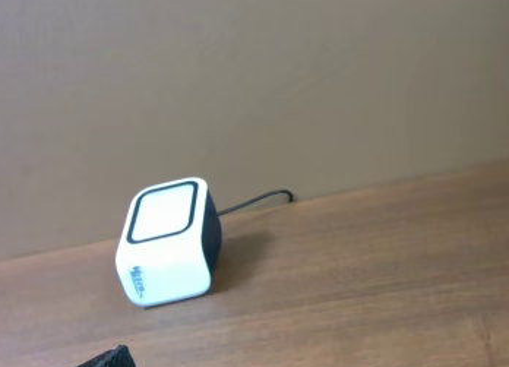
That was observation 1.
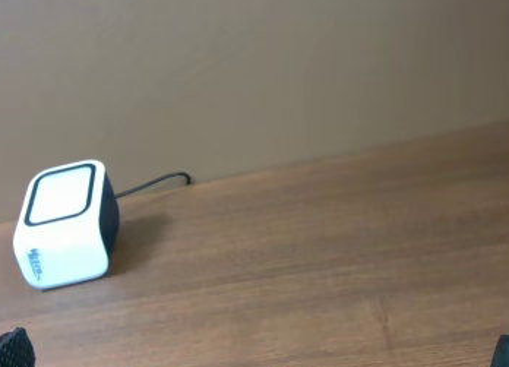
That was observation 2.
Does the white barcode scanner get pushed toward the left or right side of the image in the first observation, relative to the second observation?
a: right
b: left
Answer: a
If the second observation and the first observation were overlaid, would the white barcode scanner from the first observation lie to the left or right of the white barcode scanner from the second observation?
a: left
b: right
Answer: b
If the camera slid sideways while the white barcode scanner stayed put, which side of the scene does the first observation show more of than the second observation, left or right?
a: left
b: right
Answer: a
